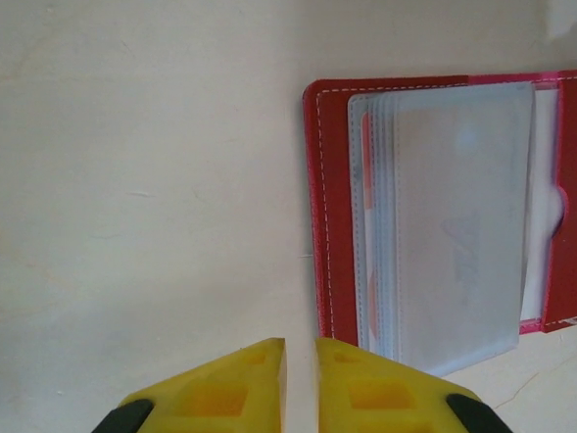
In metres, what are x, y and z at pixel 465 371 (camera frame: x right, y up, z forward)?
(0.073, -0.064, 0.156)

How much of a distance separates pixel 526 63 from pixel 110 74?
0.137 meters

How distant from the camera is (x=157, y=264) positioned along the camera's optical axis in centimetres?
10.3

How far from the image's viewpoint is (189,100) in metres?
0.098

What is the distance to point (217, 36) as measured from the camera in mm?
97

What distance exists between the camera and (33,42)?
84 millimetres

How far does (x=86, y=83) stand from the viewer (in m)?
0.089

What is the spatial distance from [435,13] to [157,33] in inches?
3.30

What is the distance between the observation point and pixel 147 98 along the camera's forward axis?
0.309 feet

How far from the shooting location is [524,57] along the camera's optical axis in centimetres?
13.4

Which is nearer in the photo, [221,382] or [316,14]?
[221,382]

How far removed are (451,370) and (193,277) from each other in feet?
0.313

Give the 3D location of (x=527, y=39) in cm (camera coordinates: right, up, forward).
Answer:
(8.5, 6.2, 13.3)

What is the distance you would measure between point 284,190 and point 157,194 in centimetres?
3.5

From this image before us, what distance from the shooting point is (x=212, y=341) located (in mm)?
113

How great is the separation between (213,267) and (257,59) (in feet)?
0.190

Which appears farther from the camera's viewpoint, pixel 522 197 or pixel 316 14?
pixel 522 197

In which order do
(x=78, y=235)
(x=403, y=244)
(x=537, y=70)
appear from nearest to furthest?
(x=78, y=235), (x=403, y=244), (x=537, y=70)

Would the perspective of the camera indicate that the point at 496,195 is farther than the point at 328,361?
Yes

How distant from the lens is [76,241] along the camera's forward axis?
0.095 meters

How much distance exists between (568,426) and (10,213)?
25.3 cm

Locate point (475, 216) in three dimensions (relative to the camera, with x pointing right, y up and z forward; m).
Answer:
(0.061, 0.000, 0.124)

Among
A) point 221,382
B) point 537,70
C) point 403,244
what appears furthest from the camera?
point 537,70
